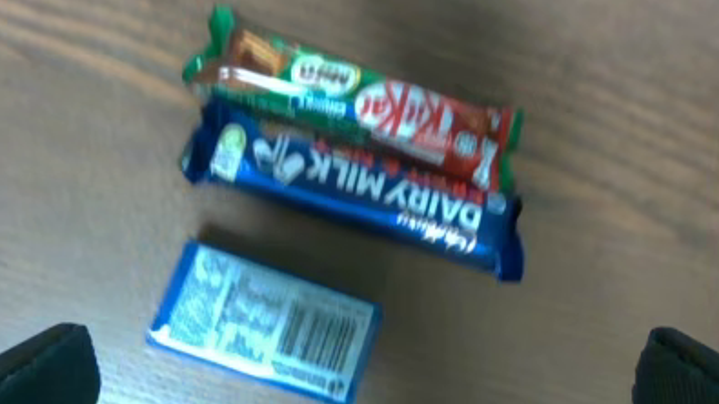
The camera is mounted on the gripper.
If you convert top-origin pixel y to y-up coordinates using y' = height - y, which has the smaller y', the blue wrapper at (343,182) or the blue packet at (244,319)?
the blue packet

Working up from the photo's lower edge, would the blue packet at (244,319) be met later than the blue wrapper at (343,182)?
no

